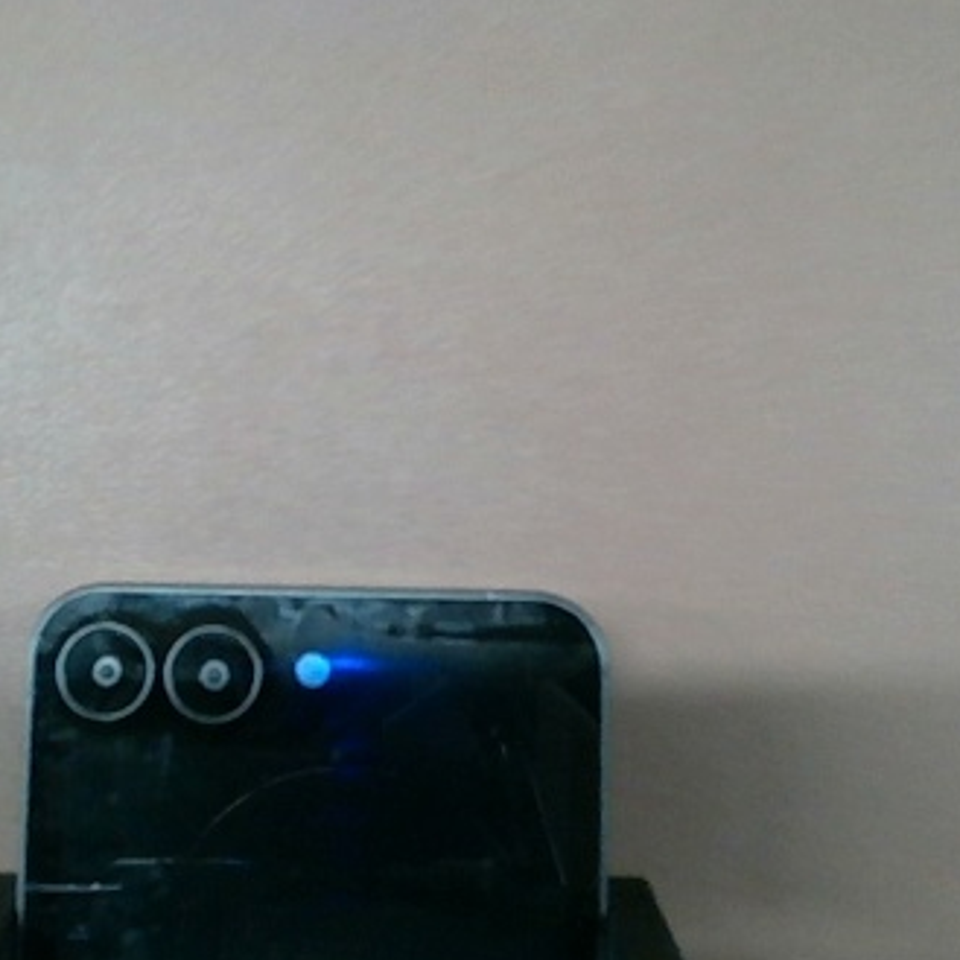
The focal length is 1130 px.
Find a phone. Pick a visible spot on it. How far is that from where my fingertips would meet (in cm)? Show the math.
Where the fingertips would meet: at (327, 923), depth ~ 16.4 cm
Phone: at (313, 888), depth ~ 14.2 cm
Forward = object depth - fingertip depth = 14.2 - 16.4 = -2.2 cm
Right of the fingertips ~ 0.0 cm
Down from the fingertips ~ -1.2 cm
Straight-line distance = sqrt(forward**2 + right**2 + down**2) = sqrt((-2.2)**2 + 0.0**2 + (-1.2)**2) = 2.5 cm
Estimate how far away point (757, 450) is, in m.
0.167
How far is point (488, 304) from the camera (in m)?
0.167
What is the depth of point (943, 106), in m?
0.171
